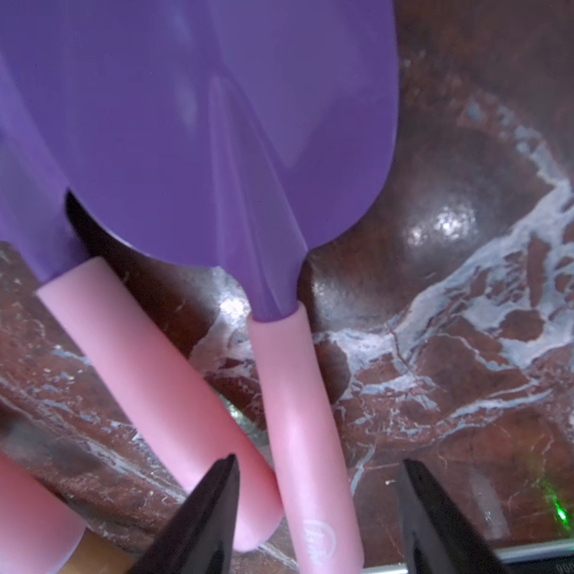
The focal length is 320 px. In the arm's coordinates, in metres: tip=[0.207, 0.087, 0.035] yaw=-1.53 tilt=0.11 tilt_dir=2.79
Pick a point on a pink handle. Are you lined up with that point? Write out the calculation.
Pink handle: at (298, 398)
Going straight down, the gripper lands at: (318, 453)
Error right in the image ≈ -0.006 m
Error up in the image ≈ 0.018 m
Image right, in the arm's axes = (cos(yaw), sin(yaw)) = (cos(-1.53), sin(-1.53)) = (0.041, -0.999)
Image up, in the arm's axes = (-sin(yaw), cos(yaw)) = (0.999, 0.041)
Move = error right × image right + error up × image up = -0.006 × (0.041, -0.999) + 0.018 × (0.999, 0.041) = (0.018, 0.007) m
Goal = tip + move = (0.207, 0.087) + (0.018, 0.007) = (0.225, 0.094) m
Length of the move = √(0.018² + 0.007²) = 0.019 m
Lined up (within 0.02 m)? 0.019 < 0.02, so yes
